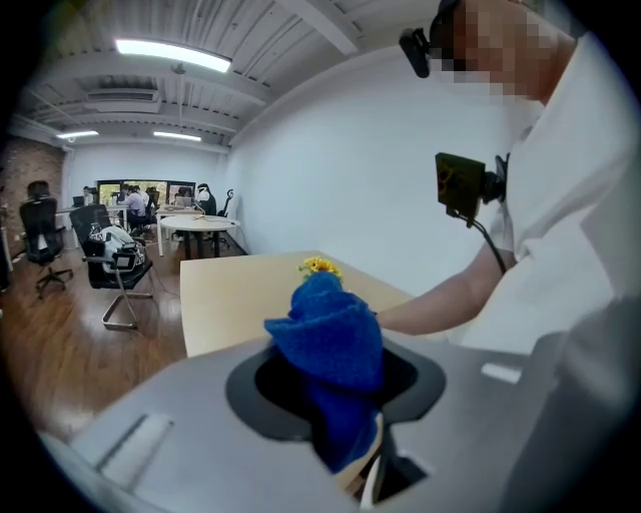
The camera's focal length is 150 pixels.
Question: What distance is point <302, 210> from the camera at?
[1] 7ft [2] 2ft [3] 3ft [4] 5ft
Answer: 4

Question: From the camera's point of view, which is nearer: point <386, 263> or point <251, 198>?
[1] point <386, 263> [2] point <251, 198>
Answer: 1

Question: Tell which is farther away: point <343, 335> or point <329, 163>.
[1] point <343, 335> [2] point <329, 163>
Answer: 2

Question: Determine whether point <292, 220> or point <260, 124> is closer to the camera.
[1] point <292, 220> [2] point <260, 124>
Answer: 1

Question: Point <251, 198> is how far from point <329, 163>?
[1] 9ft [2] 5ft
Answer: 2

Question: dist point <343, 335> to point <386, 263>?
[1] 2ft [2] 1ft [3] 3ft
Answer: 3

Question: What's the distance between point <302, 210> and point <260, 124>?
[1] 4ft [2] 7ft
Answer: 2

